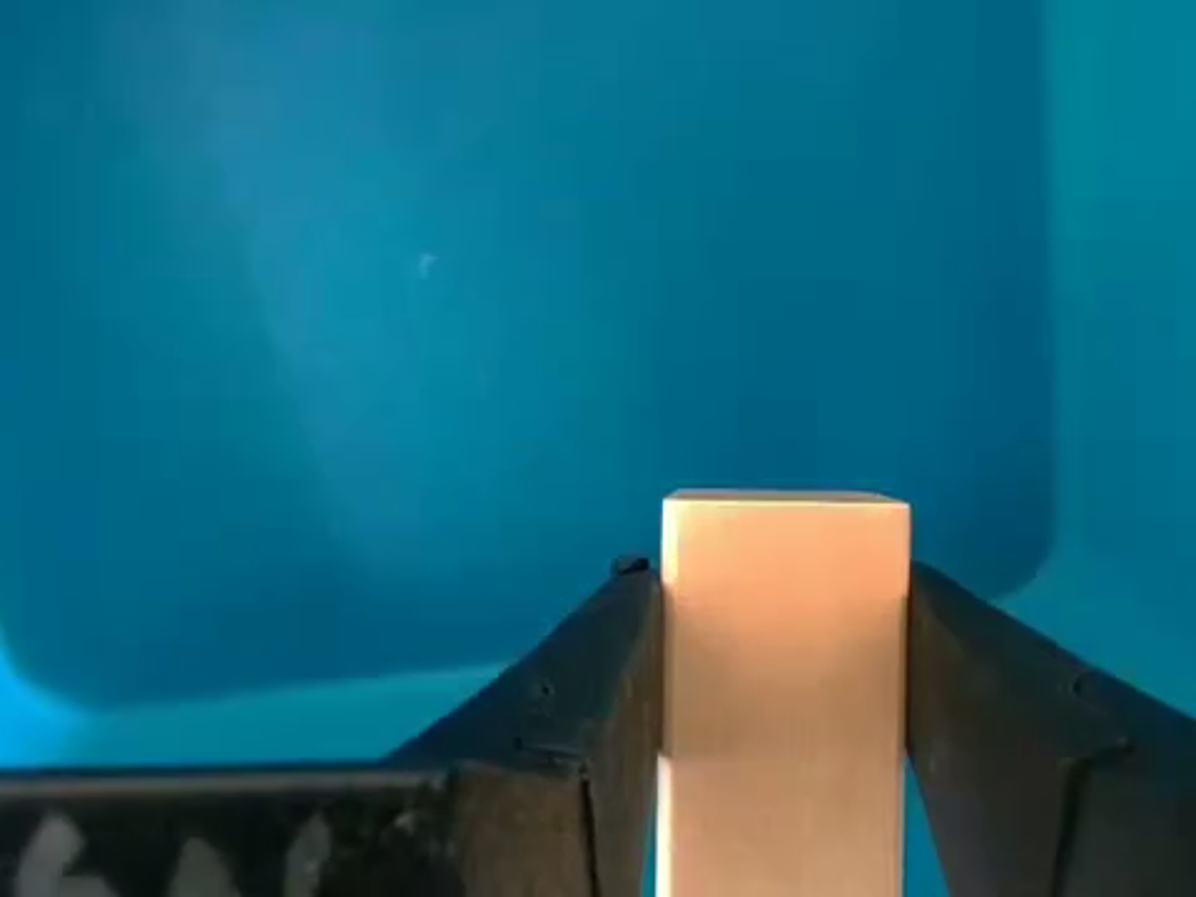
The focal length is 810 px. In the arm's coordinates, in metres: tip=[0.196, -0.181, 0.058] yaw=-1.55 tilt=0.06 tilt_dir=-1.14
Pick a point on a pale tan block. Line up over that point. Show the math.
Pale tan block: pixel (788, 654)
Where the gripper would land: (779, 596)
Gap right in the image ~ -0.001 m
Gap up in the image ~ 0.000 m
Image right, in the arm's axes = (cos(yaw), sin(yaw)) = (cos(-1.55), sin(-1.55)) = (0.021, -1.000)
Image up, in the arm's axes = (-sin(yaw), cos(yaw)) = (1.000, 0.021)
Move = gap right * image right + gap up * image up = -0.001 * (0.021, -1.000) + 0.000 * (1.000, 0.021) = (0.000, 0.001) m
Goal = tip + move = (0.196, -0.181) + (0.000, 0.001) = (0.196, -0.180) m
Distance to move = sqrt(0.000**2 + 0.001**2) = 0.001 m
Lined up to begin with (within 0.02 m)? 0.001 < 0.02, so yes
